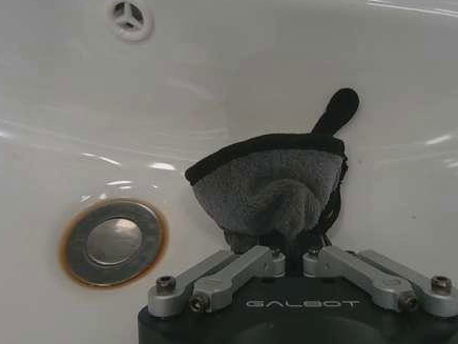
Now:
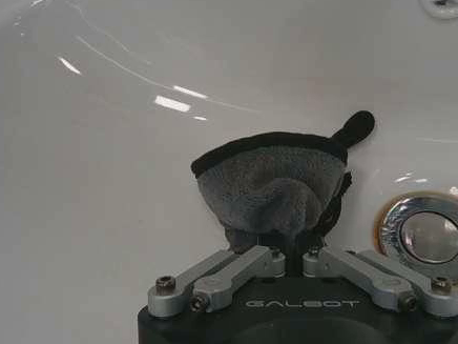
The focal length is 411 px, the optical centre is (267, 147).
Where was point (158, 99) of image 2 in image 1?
out of view
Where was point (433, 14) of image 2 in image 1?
[119, 35]
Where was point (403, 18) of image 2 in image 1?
[96, 36]
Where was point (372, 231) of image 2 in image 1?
[65, 235]
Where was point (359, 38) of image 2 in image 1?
[61, 50]
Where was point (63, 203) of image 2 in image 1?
out of view
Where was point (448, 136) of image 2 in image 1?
[152, 148]
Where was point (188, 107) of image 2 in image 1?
out of view
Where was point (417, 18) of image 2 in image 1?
[107, 37]
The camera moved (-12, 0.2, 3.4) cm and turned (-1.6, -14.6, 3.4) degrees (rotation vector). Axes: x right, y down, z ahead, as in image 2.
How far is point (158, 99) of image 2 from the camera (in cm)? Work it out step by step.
Match in image 1: out of view, so can't triangulate
Estimated depth: about 29.3 cm
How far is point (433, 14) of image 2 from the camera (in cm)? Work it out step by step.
Match in image 1: (119, 35)
Lens distortion: small
Without the rotation = (119, 35) rotated by (1.6, 14.6, -3.4) degrees = (223, 35)
Parallax in x = 223 - 433 = -210 px
Pixels from centre = 223 - 267 = -44 px
Depth = (focal length * move right - pixels from centre * move ahead) / parallax = (411 * (-12) - (-44) * 3.4) / (-210) = (-4932 - (-149.6)) / (-210) = -4782.4 / (-210) = 22.8 cm
